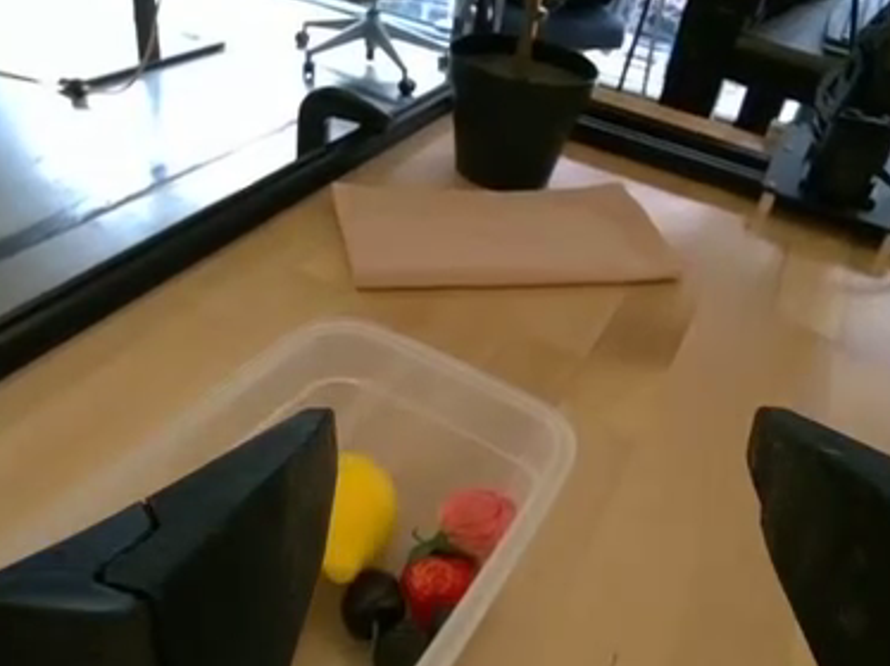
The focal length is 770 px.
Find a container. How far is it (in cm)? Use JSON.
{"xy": [450, 426], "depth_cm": 31.1}
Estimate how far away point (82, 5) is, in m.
3.003
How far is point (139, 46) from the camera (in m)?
2.719
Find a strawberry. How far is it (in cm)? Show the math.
Pixel: (439, 576)
Edges: (407, 606), (462, 557)
Size in pixels = √((462 − 407)² + (606 − 557)²) = 74 px
Actual size ≈ 2.6 cm
Distance = focal length × actual size ÷ size in pixels = 770 × 2.6 ÷ 74 = 27.1 cm
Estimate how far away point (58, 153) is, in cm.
213.6
